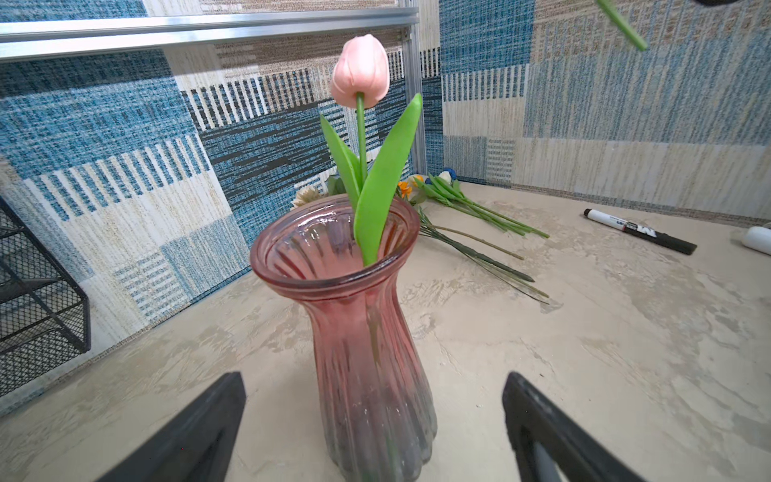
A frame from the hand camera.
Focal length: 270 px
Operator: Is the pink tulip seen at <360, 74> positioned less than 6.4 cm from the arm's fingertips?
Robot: no
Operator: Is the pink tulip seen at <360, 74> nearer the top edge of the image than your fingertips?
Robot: yes
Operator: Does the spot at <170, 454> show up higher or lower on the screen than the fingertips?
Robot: lower
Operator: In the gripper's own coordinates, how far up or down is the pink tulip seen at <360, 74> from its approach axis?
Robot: up by 9.5 cm
